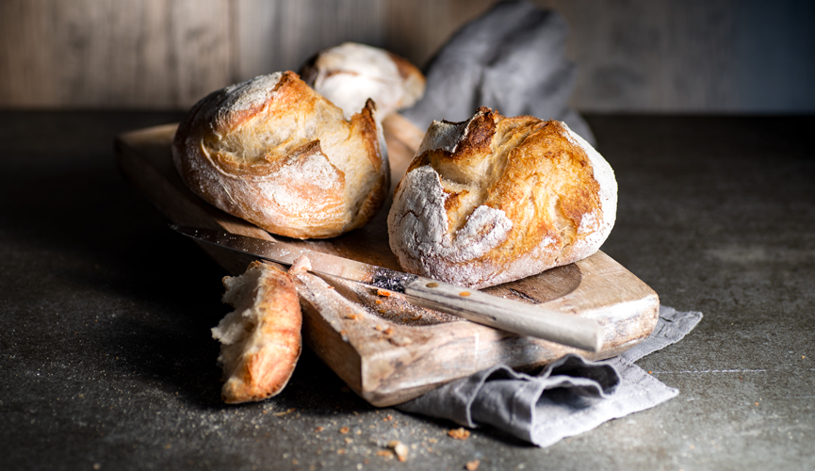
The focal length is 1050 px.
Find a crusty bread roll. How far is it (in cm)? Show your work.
Location: (499, 200)
Edge pixels: (388, 220), (614, 181)
Size in the image = sqrt((614 - 388)^2 + (220 - 181)^2) = 229 px
True size: about 13.0 cm
Distance from the camera = focal length * true size / size in the image = 1050 * 13.0 / 229 = 59.6 cm
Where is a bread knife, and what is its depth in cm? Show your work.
Location: (423, 292)
Edge pixels: (171, 224), (600, 337)
Size in the image = sqrt((600 - 171)^2 + (337 - 224)^2) = 444 px
True size: about 23.5 cm
Distance from the camera = focal length * true size / size in the image = 1050 * 23.5 / 444 = 55.6 cm
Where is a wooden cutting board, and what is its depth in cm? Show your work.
Location: (390, 322)
Edge pixels: (119, 164), (620, 352)
Size in the image = sqrt((620 - 119)^2 + (352 - 164)^2) = 535 px
True size: about 29.3 cm
Distance from the camera = focal length * true size / size in the image = 1050 * 29.3 / 535 = 57.5 cm
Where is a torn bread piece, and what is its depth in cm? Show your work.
Location: (259, 332)
Edge pixels: (250, 400), (267, 263)
Size in the image = sqrt((267 - 250)^2 + (400 - 263)^2) = 138 px
True size: about 7.2 cm
Distance from the camera = focal length * true size / size in the image = 1050 * 7.2 / 138 = 54.8 cm
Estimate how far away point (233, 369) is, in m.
0.540
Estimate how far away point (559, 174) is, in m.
0.594
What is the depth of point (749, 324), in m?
0.654
